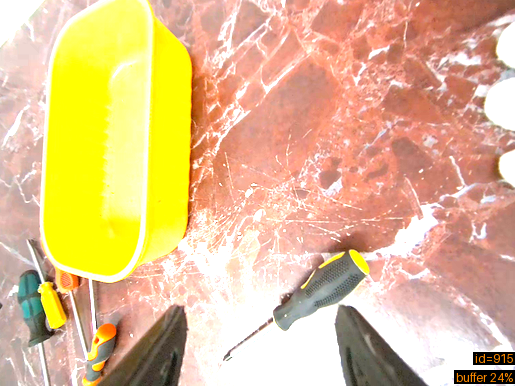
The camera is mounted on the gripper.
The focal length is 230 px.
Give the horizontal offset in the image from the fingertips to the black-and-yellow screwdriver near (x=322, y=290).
4.4cm right
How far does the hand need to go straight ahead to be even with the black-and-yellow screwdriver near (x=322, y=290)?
approximately 5.2cm
